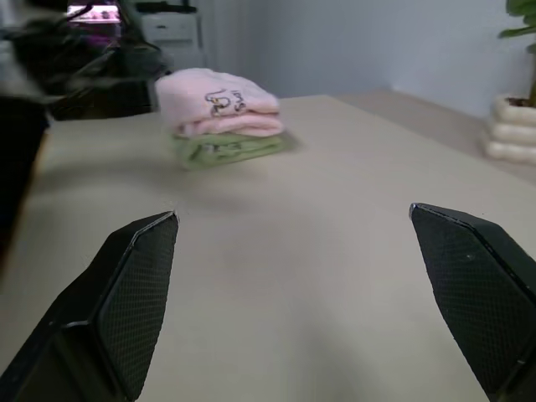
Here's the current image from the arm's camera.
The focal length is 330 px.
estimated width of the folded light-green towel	0.042 m
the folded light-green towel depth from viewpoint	0.468 m
